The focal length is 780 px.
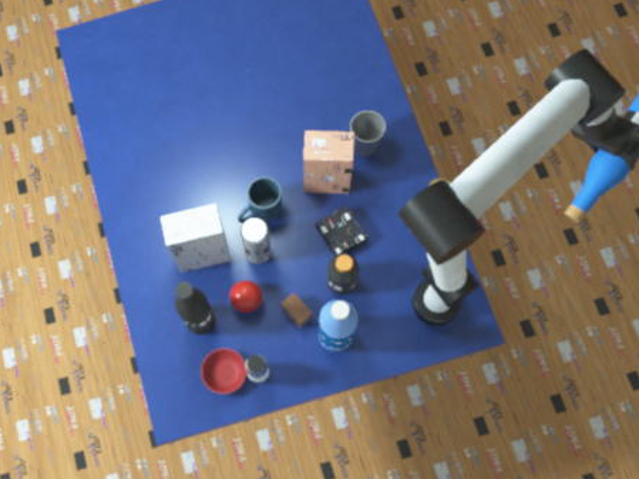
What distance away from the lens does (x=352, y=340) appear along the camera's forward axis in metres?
1.530

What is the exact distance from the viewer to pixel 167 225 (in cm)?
142.6

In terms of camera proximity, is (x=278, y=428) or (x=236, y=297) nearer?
(x=236, y=297)

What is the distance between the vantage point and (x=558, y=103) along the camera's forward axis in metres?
1.041

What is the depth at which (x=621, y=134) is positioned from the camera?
1205mm

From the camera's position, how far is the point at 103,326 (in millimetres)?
2222

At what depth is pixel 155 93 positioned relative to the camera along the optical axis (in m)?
1.713

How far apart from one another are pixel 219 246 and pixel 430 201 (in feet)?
2.151

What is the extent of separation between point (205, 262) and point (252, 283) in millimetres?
111

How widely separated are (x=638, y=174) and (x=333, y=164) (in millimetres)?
1271

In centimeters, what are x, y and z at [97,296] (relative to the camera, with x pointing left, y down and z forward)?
(65.5, 16.7, 225.1)

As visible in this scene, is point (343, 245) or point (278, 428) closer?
point (343, 245)

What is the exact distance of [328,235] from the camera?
1581mm

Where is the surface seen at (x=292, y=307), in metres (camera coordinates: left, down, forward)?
(0.053, 0.133, 1.522)

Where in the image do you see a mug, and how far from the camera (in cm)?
(263, 198), 163.1 cm

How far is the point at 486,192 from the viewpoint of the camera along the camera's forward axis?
3.133 feet

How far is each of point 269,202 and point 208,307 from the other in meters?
0.299

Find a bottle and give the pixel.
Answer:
(338, 324)
